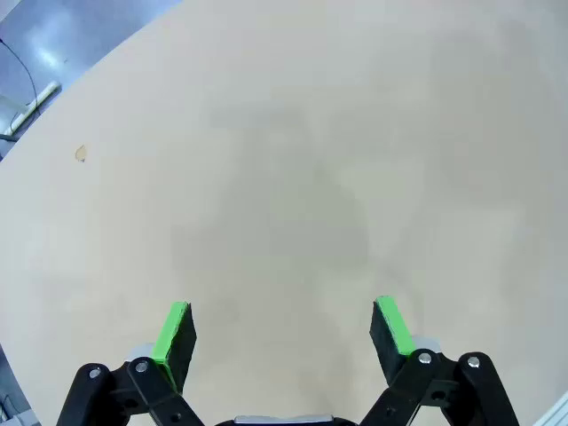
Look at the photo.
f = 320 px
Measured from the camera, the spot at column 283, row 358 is 25 centimetres away.
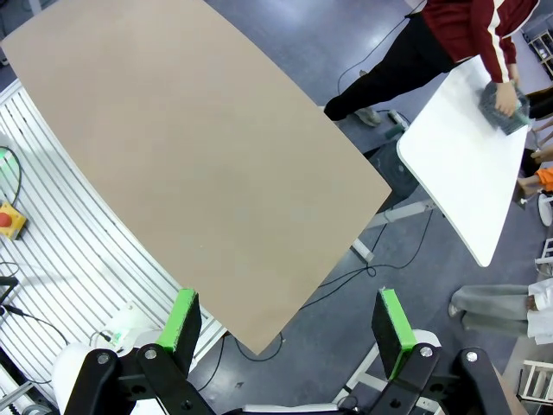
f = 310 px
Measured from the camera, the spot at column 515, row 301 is 144 centimetres away.
